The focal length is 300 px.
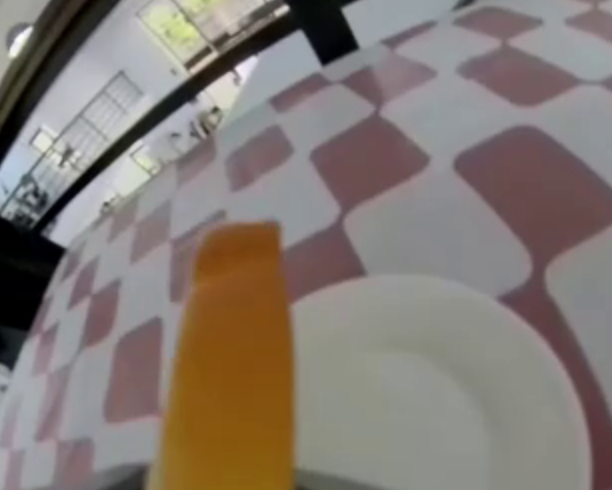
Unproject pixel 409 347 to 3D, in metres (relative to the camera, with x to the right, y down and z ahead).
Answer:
(0.046, 0.041, 0.129)

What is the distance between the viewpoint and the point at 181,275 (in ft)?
0.75

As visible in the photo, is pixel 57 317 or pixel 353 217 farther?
pixel 57 317

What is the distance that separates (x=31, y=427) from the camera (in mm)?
187

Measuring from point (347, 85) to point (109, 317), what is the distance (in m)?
0.33

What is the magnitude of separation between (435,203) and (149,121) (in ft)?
1.58

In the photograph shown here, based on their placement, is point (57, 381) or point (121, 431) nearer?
point (121, 431)

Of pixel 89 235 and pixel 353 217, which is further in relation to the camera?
pixel 89 235

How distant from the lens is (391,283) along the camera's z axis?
0.14 metres

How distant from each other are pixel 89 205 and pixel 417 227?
5.60 m

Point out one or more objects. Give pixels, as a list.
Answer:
- plate (491, 415)

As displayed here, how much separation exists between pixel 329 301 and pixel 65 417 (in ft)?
0.83

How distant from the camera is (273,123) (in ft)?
1.05

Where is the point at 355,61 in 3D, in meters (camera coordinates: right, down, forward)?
(0.061, -0.197, 0.329)

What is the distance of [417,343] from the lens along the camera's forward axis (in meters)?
0.13

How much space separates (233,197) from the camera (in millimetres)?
265

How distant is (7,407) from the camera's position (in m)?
0.23

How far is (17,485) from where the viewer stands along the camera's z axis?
140mm
